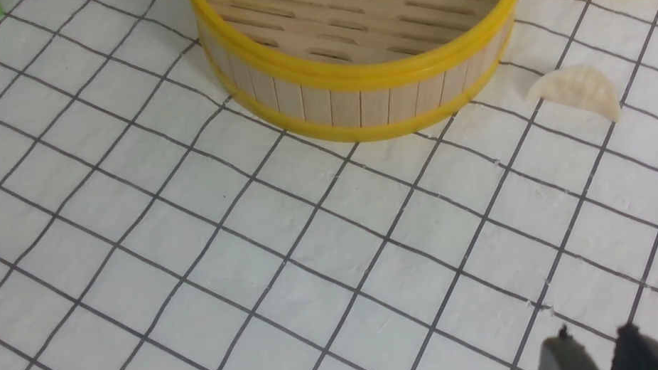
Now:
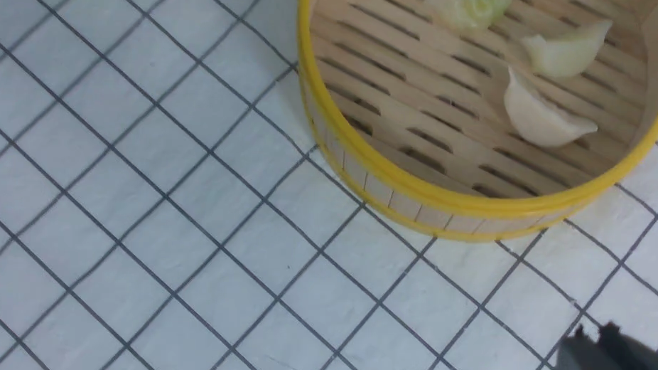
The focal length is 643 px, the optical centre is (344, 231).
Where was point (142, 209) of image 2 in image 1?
[74, 183]
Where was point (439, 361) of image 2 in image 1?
[386, 242]
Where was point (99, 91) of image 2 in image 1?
[21, 99]
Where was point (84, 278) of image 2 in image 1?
[27, 253]
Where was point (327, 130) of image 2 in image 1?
[227, 51]
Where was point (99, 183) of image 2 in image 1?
[30, 172]
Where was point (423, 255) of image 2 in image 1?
[350, 158]
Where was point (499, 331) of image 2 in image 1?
[436, 202]
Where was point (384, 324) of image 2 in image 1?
[327, 223]
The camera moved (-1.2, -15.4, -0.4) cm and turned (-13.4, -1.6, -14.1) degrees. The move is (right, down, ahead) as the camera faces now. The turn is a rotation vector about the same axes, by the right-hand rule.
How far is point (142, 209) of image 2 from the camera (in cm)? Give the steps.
Match in image 1: (74, 183)
Lens distortion: small
Without the rotation = (74, 183) rotated by (13.4, 1.6, 14.1) degrees = (119, -38)
Shift in y = -38 - 209 = -247 px
Pixels from centre = -38 - 231 = -269 px
Depth = (focal length × move down - pixels from centre × move ahead) / shift = (643 × (-15.4) - (-269) × (-0.4)) / (-247) = (-9902.2 - 107.6) / (-247) = -10009.8 / (-247) = 40.5 cm
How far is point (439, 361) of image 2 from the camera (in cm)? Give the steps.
Match in image 1: (386, 242)
Lens distortion: small
Without the rotation = (386, 242) rotated by (13.4, 1.6, 14.1) degrees = (420, 103)
Shift in y = 103 - 361 = -258 px
Pixels from centre = 103 - 231 = -128 px
Depth = (focal length × move down - pixels from centre × move ahead) / shift = (643 × (-15.4) - (-128) × (-0.4)) / (-258) = (-9902.2 - 51.2) / (-258) = -9953.4 / (-258) = 38.6 cm
